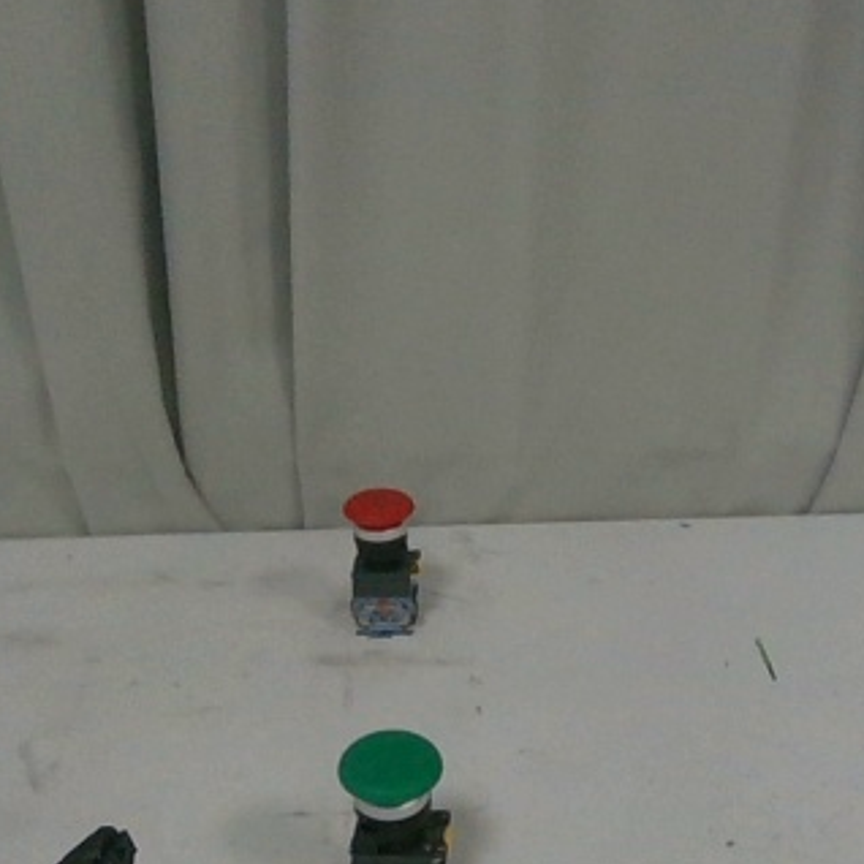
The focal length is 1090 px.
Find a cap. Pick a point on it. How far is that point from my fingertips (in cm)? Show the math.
Where the fingertips would meet: pixel (532, 832), depth ~ 10.0 cm
Cap: pixel (387, 767), depth ~ 39.6 cm
Forward = object depth - fingertip depth = 39.6 - 10.0 = 29.6 cm
Right of the fingertips ~ -3.0 cm
Down from the fingertips ~ 4.3 cm
Total distance = sqrt(forward**2 + right**2 + down**2) = sqrt(29.6**2 + (-3.0)**2 + 4.3**2) = 30.1 cm
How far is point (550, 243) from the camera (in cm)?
59.7
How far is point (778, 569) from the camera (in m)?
0.666
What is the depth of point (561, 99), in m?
0.551
